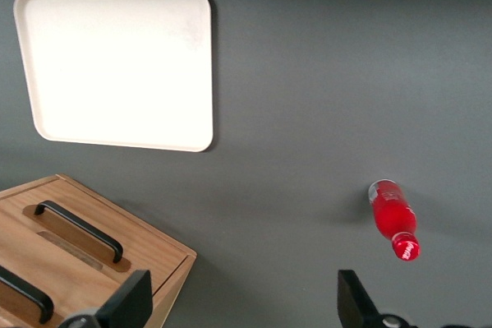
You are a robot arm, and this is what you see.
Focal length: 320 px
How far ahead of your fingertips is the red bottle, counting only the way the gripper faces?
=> Close to 25.2 centimetres.
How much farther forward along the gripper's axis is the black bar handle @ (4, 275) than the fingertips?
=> Approximately 21.5 centimetres.
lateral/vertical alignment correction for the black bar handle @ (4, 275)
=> 30.6 centimetres to the left and 10.9 centimetres down, then it's aligned.
